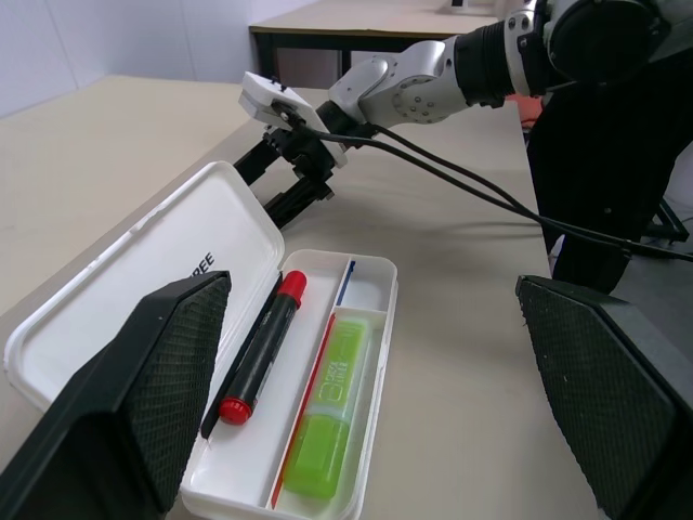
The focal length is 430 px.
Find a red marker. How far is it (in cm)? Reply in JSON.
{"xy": [236, 406], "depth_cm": 22.1}
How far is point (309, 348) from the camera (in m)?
0.273
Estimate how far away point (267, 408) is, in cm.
23.7
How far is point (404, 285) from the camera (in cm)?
32.4
